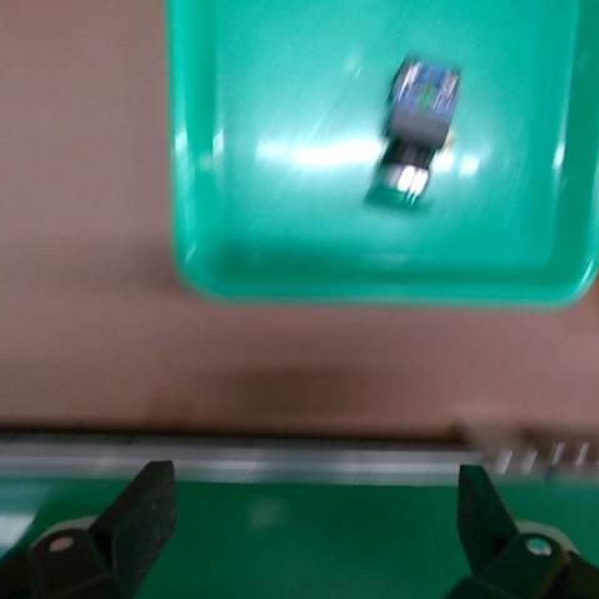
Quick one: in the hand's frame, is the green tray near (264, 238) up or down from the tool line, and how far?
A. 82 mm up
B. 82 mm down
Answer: A. 82 mm up
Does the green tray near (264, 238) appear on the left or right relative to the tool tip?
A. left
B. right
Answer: A. left
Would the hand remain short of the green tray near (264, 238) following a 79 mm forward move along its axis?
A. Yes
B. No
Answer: A. Yes
